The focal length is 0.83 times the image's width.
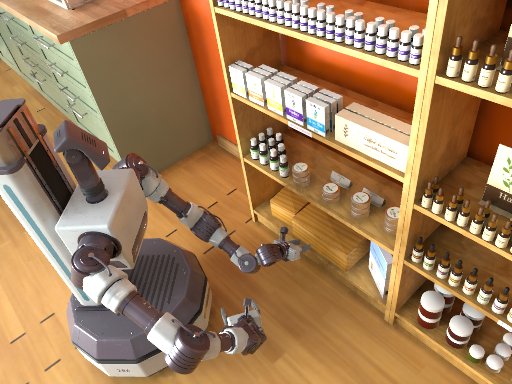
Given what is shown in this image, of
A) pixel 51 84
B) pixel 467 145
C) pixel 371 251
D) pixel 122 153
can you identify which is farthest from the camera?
pixel 51 84

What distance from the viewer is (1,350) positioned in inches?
69.96

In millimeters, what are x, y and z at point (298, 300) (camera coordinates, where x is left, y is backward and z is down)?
(-176, -1765, 449)

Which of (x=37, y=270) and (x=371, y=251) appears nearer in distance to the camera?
(x=371, y=251)

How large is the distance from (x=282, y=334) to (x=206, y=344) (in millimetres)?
608

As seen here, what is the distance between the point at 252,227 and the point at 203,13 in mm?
1041

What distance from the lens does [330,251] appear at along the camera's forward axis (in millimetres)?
1732

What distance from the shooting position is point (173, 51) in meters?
2.204

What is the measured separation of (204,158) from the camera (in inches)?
100.45

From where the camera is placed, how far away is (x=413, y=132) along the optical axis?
1047 mm

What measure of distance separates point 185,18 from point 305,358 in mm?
1683

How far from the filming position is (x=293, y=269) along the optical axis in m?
1.882

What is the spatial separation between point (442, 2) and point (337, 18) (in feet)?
0.942

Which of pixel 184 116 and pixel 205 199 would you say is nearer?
pixel 205 199

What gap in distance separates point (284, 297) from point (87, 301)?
2.522 ft

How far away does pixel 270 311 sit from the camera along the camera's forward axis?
1.745m

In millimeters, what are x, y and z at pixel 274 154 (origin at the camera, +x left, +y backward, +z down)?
(-73, -1689, -148)

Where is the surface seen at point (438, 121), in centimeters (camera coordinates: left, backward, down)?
(-44.5, -104.0, -17.2)

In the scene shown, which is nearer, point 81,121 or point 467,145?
point 467,145

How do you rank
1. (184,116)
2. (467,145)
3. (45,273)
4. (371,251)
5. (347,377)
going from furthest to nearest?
(184,116) → (45,273) → (371,251) → (347,377) → (467,145)

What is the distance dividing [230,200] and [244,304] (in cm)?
88.7

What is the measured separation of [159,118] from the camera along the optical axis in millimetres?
2334

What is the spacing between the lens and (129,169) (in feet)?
4.526
